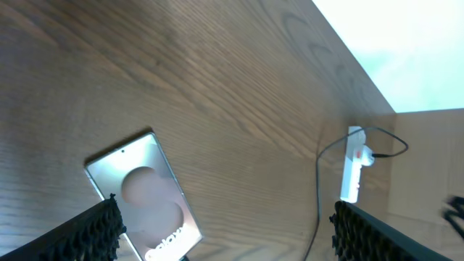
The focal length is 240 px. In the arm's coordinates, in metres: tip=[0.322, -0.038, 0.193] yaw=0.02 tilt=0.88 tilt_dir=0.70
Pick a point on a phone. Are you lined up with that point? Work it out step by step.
Phone: pixel (129, 173)
Spot straight below the gripper: (99, 170)
Error right in the image ≈ 0.028 m
Error up in the image ≈ -0.006 m
Image right, in the arm's axes = (cos(yaw), sin(yaw)) = (cos(0.02), sin(0.02)) = (1.000, 0.020)
Image up, in the arm's axes = (-sin(yaw), cos(yaw)) = (-0.020, 1.000)
Move = error right · image right + error up · image up = 0.028 · (1.000, 0.020) + (-0.006) · (-0.020, 1.000) = (0.028, -0.005) m
Target = tip + move = (0.322, -0.038) + (0.028, -0.005) = (0.350, -0.043) m
Length of the move = √(0.028² + (-0.005)²) = 0.028 m
Lined up (within 0.02 m)? 0.028 ≥ 0.02, so no
